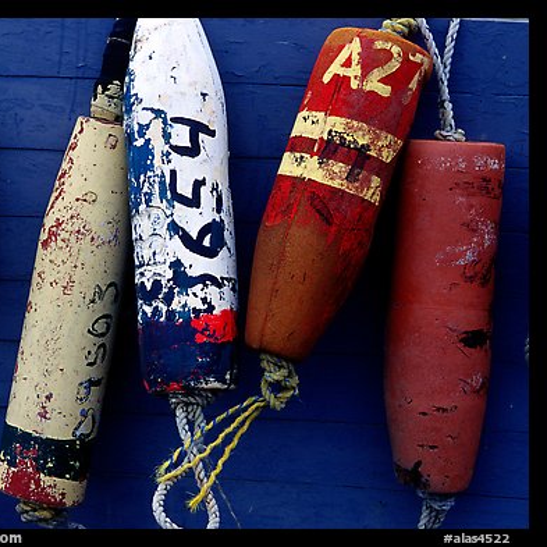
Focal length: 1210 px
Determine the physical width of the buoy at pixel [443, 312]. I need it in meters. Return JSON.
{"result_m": 0.1}
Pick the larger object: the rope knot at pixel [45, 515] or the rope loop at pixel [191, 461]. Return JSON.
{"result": "rope loop"}
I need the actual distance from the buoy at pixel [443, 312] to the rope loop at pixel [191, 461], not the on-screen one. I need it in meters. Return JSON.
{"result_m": 0.3}
